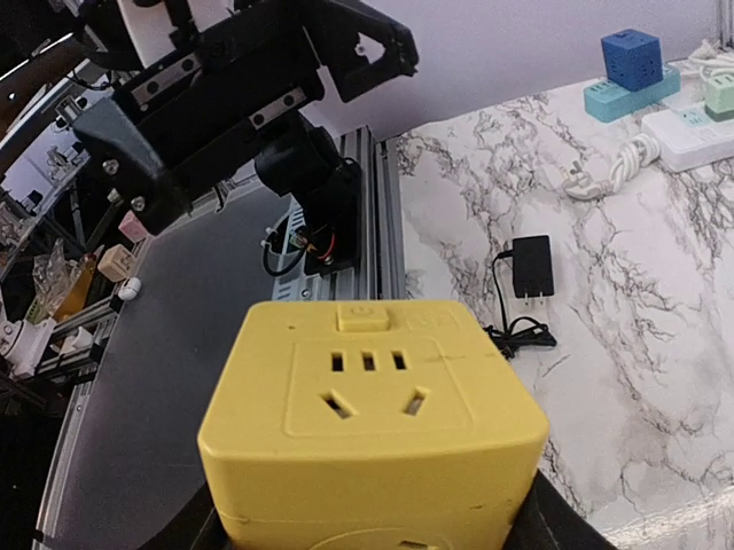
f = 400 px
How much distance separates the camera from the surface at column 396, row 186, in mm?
503
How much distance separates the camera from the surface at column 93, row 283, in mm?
898
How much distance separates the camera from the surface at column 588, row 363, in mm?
262
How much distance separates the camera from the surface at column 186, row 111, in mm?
171
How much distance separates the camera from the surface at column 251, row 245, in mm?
569
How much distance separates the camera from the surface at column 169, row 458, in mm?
379
